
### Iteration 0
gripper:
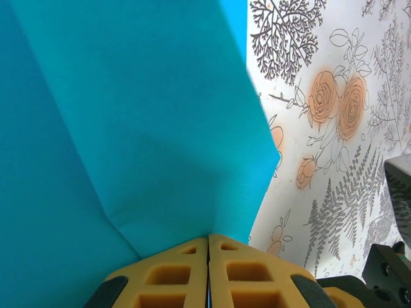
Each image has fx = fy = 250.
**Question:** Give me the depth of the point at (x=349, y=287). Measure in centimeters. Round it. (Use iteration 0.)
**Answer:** 12 centimeters


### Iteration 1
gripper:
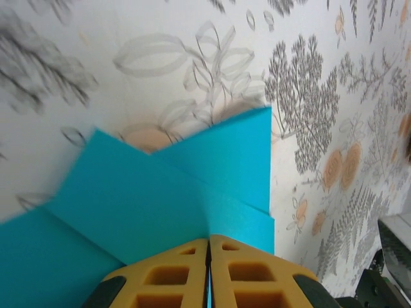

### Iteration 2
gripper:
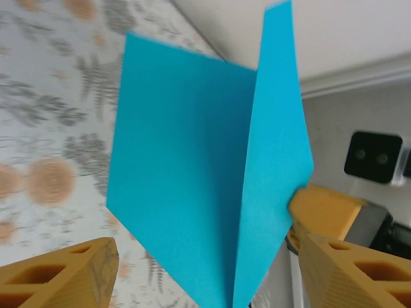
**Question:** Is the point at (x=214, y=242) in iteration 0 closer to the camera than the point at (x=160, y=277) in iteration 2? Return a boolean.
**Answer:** true

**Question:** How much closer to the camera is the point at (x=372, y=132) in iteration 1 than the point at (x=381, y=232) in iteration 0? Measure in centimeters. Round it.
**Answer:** 6 centimeters

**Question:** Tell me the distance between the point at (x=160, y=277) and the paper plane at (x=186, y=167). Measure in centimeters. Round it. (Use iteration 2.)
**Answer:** 24 centimeters

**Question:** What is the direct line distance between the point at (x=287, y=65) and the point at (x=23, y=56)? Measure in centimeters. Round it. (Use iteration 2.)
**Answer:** 22 centimeters

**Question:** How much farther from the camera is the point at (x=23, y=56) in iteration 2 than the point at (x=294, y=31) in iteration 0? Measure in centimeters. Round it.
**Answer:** 12 centimeters

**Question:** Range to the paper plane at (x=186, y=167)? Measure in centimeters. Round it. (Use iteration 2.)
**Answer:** 15 centimeters

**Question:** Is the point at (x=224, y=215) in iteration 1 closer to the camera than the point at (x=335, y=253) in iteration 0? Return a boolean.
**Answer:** true

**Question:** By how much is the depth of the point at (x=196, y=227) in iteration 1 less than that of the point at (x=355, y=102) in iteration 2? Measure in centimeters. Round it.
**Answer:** 67 centimeters

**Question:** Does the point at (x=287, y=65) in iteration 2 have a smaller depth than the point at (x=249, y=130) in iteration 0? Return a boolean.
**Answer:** false

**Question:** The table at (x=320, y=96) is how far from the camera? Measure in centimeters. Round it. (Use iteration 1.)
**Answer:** 13 centimeters

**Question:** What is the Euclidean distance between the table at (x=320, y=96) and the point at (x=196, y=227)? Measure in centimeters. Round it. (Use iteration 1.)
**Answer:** 10 centimeters

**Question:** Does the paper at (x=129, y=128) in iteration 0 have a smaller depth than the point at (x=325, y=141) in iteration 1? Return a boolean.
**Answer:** true

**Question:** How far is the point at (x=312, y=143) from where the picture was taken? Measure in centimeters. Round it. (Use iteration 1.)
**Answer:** 14 centimeters

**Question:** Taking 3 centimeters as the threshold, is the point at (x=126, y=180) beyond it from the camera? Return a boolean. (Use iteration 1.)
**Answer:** true

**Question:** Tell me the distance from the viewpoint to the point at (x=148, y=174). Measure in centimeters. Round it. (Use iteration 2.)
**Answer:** 15 centimeters

